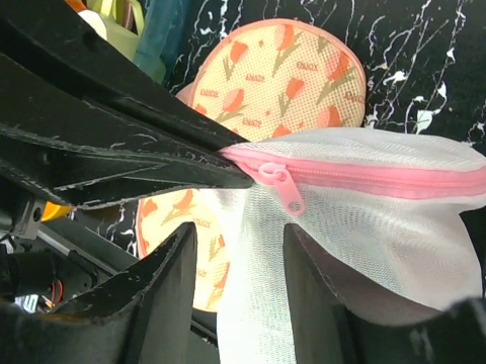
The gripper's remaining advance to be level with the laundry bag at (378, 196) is 13 mm.
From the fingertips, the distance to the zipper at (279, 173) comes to 27 mm.
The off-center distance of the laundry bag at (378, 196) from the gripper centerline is 55 mm right.
